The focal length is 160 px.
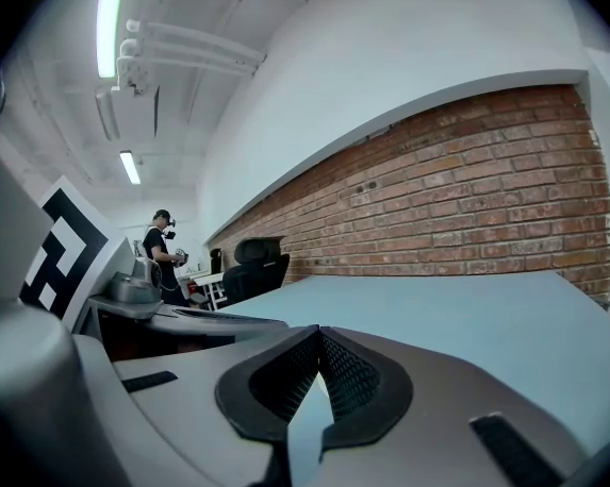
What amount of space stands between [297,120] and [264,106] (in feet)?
1.709

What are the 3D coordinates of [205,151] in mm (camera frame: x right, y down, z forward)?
(-1931, -1762, 2628)

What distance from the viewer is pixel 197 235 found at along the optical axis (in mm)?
3708

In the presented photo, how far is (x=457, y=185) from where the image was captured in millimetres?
413

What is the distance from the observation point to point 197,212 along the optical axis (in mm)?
3713

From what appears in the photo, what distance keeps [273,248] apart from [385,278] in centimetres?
61.1

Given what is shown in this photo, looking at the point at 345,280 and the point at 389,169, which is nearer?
the point at 389,169

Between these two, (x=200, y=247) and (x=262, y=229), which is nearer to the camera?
(x=262, y=229)

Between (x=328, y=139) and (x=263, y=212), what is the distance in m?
0.940

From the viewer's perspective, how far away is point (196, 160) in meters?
2.801

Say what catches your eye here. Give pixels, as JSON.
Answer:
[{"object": "person", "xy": [160, 253]}]

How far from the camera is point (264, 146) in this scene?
3.488ft

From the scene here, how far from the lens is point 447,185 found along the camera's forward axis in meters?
0.440

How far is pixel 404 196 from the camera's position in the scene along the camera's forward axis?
22.55 inches

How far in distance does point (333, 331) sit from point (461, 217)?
0.642 metres

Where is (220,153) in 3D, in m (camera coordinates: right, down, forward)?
(-1.146, -1.202, 1.894)

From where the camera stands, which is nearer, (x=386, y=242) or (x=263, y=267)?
(x=386, y=242)

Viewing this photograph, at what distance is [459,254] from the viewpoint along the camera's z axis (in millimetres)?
434
